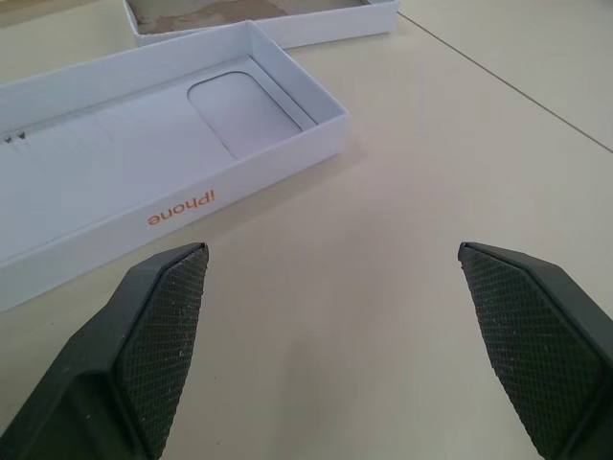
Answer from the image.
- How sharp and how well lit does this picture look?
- It is evenly lit and fairly clear, though a little soft and hazy.
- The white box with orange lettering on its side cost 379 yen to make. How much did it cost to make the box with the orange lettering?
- 379 yen
- Distance of the lid at (145, 143) from the lens?
- 20.2cm
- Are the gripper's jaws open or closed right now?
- Open, with a wide gap
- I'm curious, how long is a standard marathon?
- A standard marathon is about 42.2 kilometres, or 26.2 miles, long.
- Pick the farther one: the spot at pixel (124, 333) or the spot at pixel (268, 424).
- the spot at pixel (268, 424)
- What's the depth to the spot at pixel (224, 133)?
- 21.2cm
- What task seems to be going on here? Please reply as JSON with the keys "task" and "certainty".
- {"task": "possibly handling the white boxes on the table with a gripper", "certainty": "low"}
- Next: the spot at pixel (340, 412) or the spot at pixel (365, 236), which is closer to the camera?
- the spot at pixel (340, 412)
